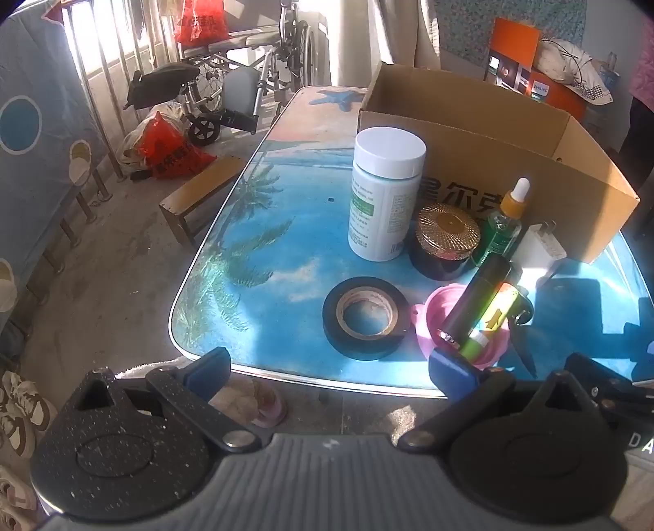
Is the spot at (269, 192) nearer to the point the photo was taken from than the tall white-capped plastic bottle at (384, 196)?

No.

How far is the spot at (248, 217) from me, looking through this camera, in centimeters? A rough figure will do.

31 centimeters.

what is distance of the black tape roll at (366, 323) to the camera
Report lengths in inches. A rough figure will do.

9 inches.

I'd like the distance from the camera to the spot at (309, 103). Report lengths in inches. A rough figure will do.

20 inches.

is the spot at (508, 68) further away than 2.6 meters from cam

No.

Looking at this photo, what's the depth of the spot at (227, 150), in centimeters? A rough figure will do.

133 centimeters.

